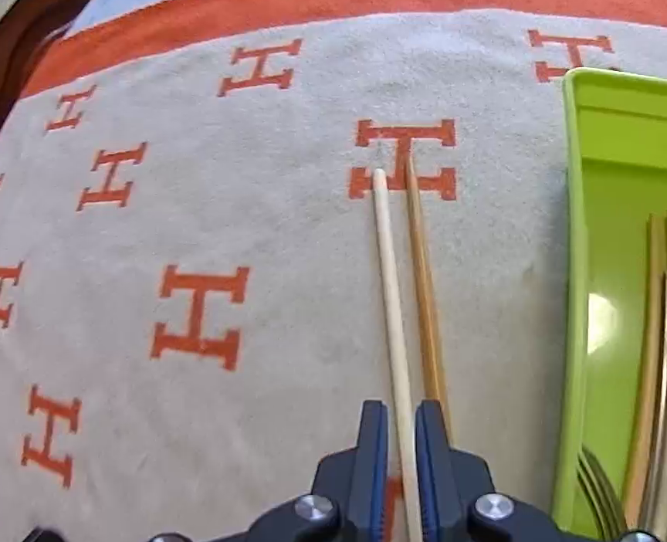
depth of the green tray at [628, 122]
(in cm) 15.0 cm
Now find how far the point at [204, 166] is from the green tray at [628, 122]. (in cm) 19.9 cm
What's the camera's distance to the point at [189, 413] in cm? 18.3 cm
camera to the point at [259, 187] distance pls
(in cm) 21.9 cm
What's the camera depth reading for the point at [209, 519] in cm? 16.3 cm
What is the distance between the camera and the point at [240, 191] in cm? 22.1 cm
Range to the point at [130, 508] in cm? 17.4 cm
